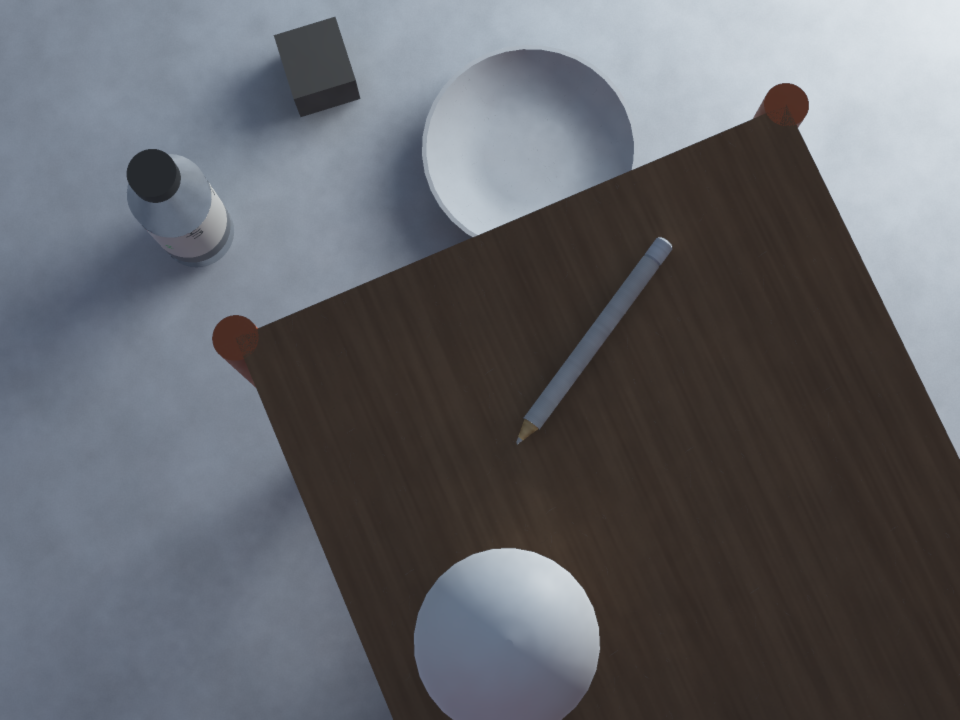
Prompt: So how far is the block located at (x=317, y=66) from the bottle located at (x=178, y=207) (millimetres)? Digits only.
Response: 162

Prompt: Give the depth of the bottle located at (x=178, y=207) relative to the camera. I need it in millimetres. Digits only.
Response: 892

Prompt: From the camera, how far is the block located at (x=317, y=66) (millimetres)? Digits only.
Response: 988

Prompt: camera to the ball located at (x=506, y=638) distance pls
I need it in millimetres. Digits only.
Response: 488

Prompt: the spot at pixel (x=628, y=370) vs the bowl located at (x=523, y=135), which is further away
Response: bowl located at (x=523, y=135)

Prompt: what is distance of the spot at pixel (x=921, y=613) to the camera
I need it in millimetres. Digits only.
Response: 555

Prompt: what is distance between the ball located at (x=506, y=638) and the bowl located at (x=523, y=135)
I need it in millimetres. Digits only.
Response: 584

